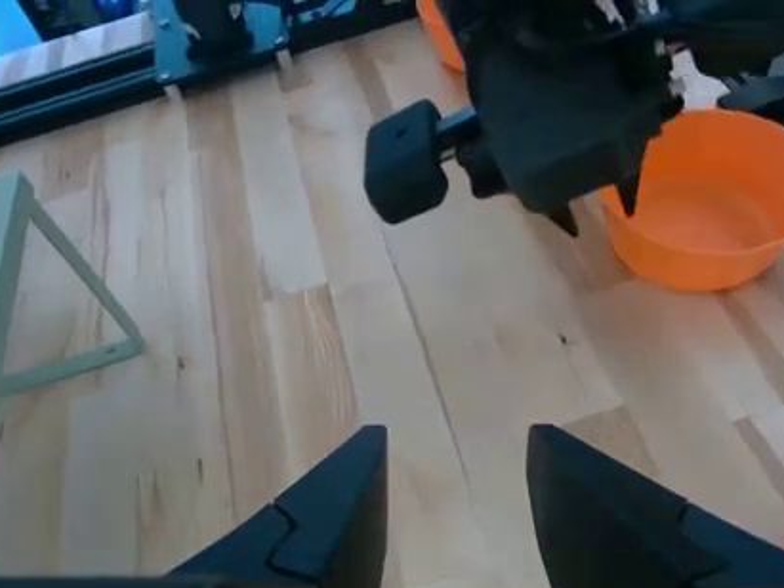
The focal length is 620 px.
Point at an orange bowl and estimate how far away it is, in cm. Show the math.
Position in the image: (733, 191)
Edge pixels: (640, 275), (782, 129)
Apparent size = sqrt((782 - 640)^2 + (275 - 129)^2) = 204 px
Physical size: about 11.7 cm
Distance from the camera = focal length * physical size / apparent size = 620 * 11.7 / 204 = 35.6 cm
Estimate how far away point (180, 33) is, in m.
0.591
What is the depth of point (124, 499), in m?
0.338
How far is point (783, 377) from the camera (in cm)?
31.3
